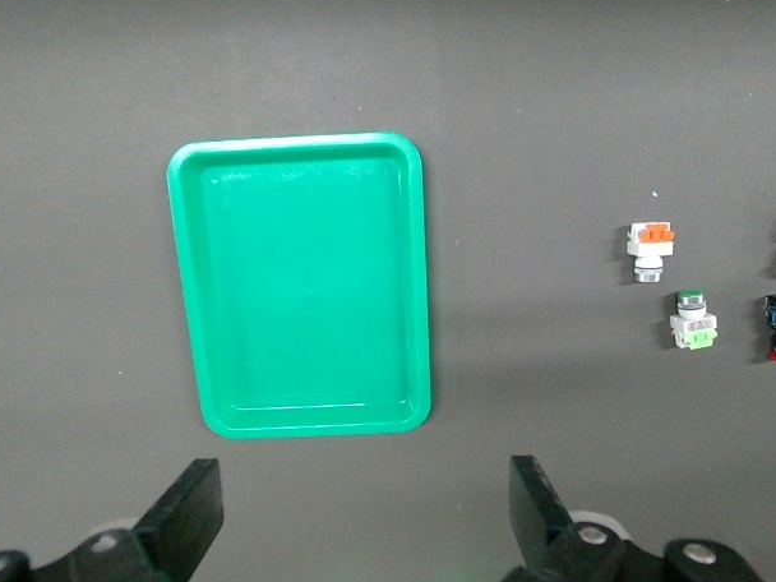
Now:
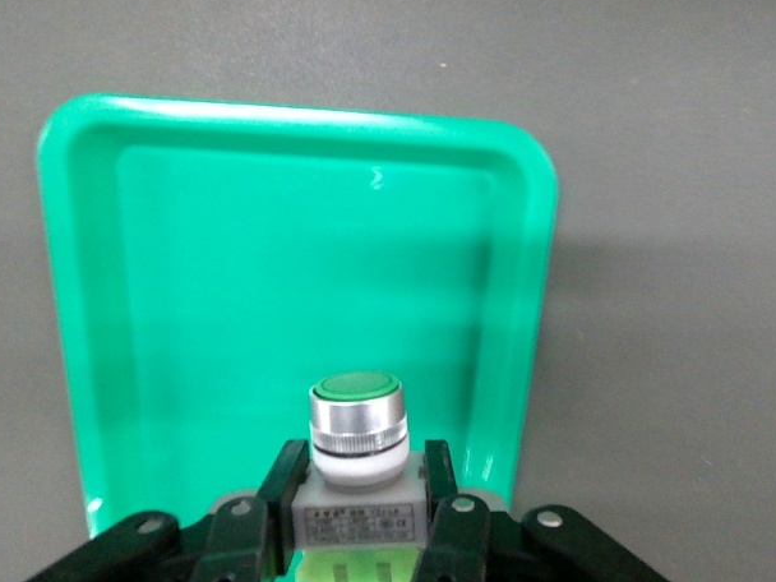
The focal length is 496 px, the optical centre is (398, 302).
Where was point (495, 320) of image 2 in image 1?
[406, 236]
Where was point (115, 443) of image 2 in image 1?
[208, 331]
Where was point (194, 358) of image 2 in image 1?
[247, 280]
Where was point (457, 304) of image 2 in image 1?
[386, 232]
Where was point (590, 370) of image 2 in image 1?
[468, 262]
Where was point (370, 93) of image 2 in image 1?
[325, 126]
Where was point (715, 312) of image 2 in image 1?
[531, 220]
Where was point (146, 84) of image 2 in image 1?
[213, 136]
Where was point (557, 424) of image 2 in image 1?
[455, 297]
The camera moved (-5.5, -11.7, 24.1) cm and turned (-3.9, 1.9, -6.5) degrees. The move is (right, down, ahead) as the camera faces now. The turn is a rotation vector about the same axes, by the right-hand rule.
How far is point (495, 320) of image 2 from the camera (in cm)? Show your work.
Match in image 1: (406, 236)
Lens distortion: small
Without the rotation = (406, 236) rotated by (3.9, -1.9, 6.5) degrees = (399, 202)
Parallax in y = 202 − 320 = -118 px
Pixels from centre = 202 − 302 = -100 px
Depth = (focal length × move down − pixels from centre × move ahead) ÷ parallax = (496 × (-11.7) − (-100) × 24.1) ÷ (-118) = (-5803.2 − (-2410)) ÷ (-118) = -3393.2 ÷ (-118) = 28.8 cm
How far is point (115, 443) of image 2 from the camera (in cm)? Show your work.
Match in image 1: (208, 331)
Lens distortion: small
Without the rotation = (208, 331) rotated by (3.9, -1.9, 6.5) degrees = (189, 275)
Parallax in y = 275 − 443 = -168 px
Pixels from centre = 275 − 302 = -27 px
Depth = (focal length × move down − pixels from centre × move ahead) ÷ parallax = (496 × (-11.7) − (-27) × 24.1) ÷ (-168) = (-5803.2 − (-650.7)) ÷ (-168) = -5152.5 ÷ (-168) = 30.7 cm
